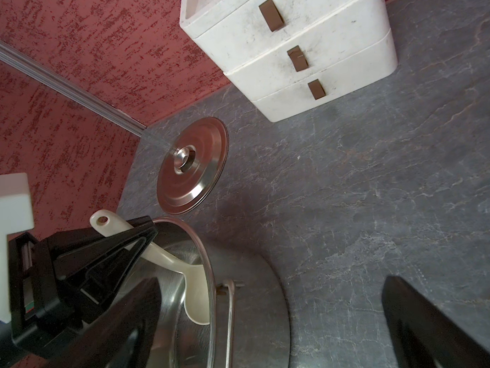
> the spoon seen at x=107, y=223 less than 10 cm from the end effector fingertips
no
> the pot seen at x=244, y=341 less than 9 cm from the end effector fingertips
no
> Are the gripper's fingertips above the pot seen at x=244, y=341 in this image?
yes
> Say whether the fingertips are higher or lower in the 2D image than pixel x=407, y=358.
higher
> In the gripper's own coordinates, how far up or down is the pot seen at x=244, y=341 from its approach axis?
19.6 cm down
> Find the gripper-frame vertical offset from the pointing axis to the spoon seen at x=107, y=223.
5.8 cm down
